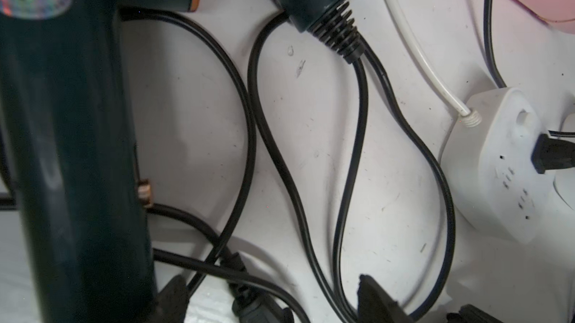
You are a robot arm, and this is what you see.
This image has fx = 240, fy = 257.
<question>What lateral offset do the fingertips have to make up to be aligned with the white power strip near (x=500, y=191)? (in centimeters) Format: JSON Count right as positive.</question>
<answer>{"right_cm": 16}</answer>
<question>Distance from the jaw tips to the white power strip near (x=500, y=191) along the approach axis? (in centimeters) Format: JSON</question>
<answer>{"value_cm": 8}</answer>
